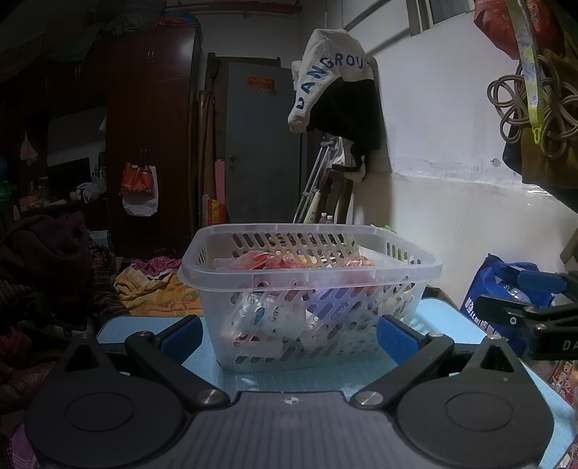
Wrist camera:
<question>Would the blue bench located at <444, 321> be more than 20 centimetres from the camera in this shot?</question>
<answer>yes</answer>
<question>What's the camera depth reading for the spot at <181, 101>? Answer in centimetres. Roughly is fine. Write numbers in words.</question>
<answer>one hundred eighty-six centimetres</answer>
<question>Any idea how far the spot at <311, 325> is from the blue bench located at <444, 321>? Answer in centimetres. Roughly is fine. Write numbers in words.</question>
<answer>twenty-seven centimetres</answer>
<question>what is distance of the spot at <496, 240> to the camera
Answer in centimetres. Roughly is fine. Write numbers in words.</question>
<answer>sixty-four centimetres</answer>
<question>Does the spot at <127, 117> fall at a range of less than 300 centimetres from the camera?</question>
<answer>yes</answer>
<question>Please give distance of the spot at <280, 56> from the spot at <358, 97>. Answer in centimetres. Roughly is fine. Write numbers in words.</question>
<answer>one hundred eighty-eight centimetres</answer>
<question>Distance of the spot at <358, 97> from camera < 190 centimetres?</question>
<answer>yes</answer>
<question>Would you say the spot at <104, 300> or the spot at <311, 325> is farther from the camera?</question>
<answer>the spot at <104, 300></answer>
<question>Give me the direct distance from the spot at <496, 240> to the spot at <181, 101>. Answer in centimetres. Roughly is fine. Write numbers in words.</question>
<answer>two hundred thirty-three centimetres</answer>
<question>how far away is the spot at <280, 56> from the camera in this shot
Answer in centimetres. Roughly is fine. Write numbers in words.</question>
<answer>two hundred thirty-three centimetres</answer>
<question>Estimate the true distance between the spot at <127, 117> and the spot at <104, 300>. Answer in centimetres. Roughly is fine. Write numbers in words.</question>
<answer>one hundred eighty-six centimetres</answer>
